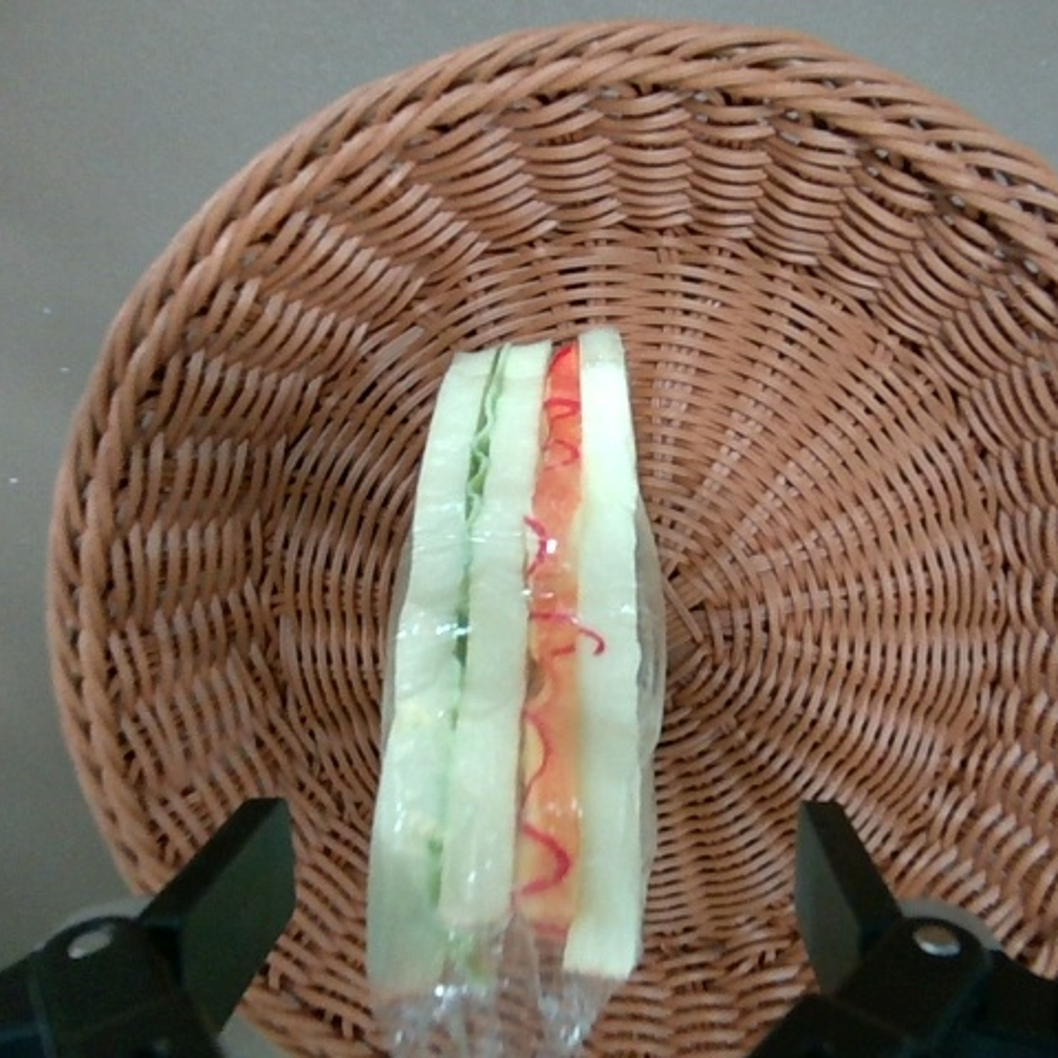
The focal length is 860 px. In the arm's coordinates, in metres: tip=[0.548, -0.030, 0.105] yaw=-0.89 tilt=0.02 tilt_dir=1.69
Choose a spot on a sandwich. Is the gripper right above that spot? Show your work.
Sandwich: pixel (523, 706)
Going straight down, the gripper lands at: (551, 814)
Error right in the picture ≈ -0.004 m
Error up in the picture ≈ 0.022 m
Picture right, in the arm's axes = (cos(yaw), sin(yaw)) = (cos(-0.89), sin(-0.89)) = (0.629, -0.777)
Picture up, in the arm's axes = (-sin(yaw), cos(yaw)) = (0.777, 0.629)
Move = error right × picture right + error up × picture up = -0.004 × (0.629, -0.777) + 0.022 × (0.777, 0.629) = (0.015, 0.017) m
Goal = tip + move = (0.548, -0.030) + (0.015, 0.017) = (0.563, -0.013) m
Distance to move = √(0.015² + 0.017²) = 0.023 m
Lined up (within 0.02 m)? 0.023 ≥ 0.02, so no
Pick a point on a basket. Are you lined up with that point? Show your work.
Basket: pixel (937, 508)
Going straight down, the gripper lands at: (551, 814)
Error right in the picture ≈ 0.105 m
Error up in the picture ≈ 0.047 m
Picture right, in the arm's axes = (cos(yaw), sin(yaw)) = (cos(-0.89), sin(-0.89)) = (0.629, -0.777)
Picture up, in the arm's axes = (-sin(yaw), cos(yaw)) = (0.777, 0.629)
Move = error right × picture right + error up × picture up = 0.105 × (0.629, -0.777) + 0.047 × (0.777, 0.629) = (0.103, -0.052) m
Goal = tip + move = (0.548, -0.030) + (0.103, -0.052) = (0.651, -0.082) m
Distance to move = √(0.103² + (-0.052)²) = 0.115 m
Lined up (within 0.02 m)? 0.115 ≥ 0.02, so no
